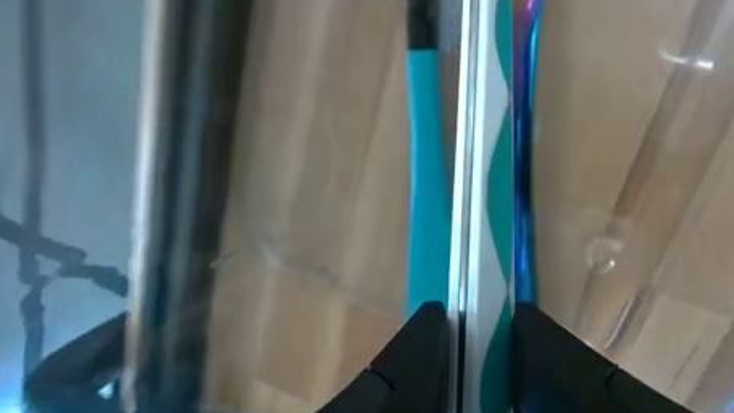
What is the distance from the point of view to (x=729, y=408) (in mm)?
157

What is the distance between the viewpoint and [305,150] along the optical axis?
191 millimetres

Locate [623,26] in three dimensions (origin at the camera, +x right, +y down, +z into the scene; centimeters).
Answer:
(7.2, -5.1, 14.2)

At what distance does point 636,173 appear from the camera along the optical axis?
0.150 metres

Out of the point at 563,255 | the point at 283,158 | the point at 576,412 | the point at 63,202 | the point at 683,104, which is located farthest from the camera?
the point at 63,202

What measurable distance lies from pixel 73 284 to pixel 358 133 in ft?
0.541

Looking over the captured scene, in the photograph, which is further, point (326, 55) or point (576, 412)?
point (326, 55)

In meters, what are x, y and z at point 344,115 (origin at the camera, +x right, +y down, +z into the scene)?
(-0.007, -0.031, 0.182)

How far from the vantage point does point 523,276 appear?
0.549 feet

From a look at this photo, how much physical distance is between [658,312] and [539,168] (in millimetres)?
61

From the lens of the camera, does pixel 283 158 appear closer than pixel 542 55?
No

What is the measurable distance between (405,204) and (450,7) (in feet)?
0.211

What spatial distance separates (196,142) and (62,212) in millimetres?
89

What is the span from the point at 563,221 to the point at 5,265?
0.863ft

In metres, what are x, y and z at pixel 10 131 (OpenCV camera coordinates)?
(-0.153, -0.032, 0.247)

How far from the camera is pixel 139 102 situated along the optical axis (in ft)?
0.698

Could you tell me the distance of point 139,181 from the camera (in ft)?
0.711

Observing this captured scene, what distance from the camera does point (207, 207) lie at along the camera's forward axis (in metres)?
0.213

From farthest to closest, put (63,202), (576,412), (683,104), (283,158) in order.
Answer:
(63,202)
(283,158)
(683,104)
(576,412)

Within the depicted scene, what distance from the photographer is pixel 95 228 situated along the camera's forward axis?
0.243 metres

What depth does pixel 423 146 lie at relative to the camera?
16.6 cm

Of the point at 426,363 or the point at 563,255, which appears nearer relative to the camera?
the point at 426,363

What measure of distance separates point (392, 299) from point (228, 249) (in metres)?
0.071
